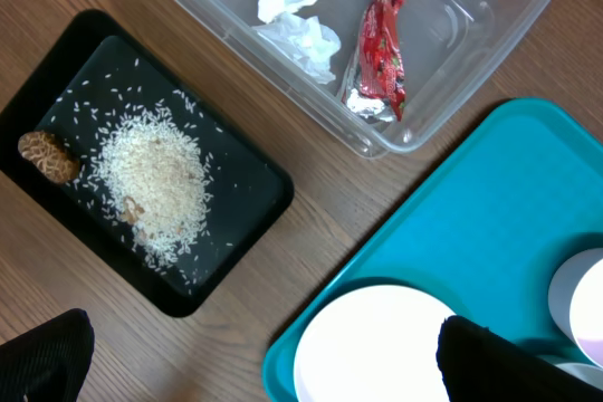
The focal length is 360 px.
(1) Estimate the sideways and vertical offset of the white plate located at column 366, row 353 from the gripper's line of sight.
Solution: Correction is 4.2 inches right and 9.6 inches down.
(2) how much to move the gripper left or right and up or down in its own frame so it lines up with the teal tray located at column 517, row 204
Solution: Move 10.1 inches right and 3.6 inches down.
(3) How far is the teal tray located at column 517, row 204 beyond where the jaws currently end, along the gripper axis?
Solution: 10.2 inches.
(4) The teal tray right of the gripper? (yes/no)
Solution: yes
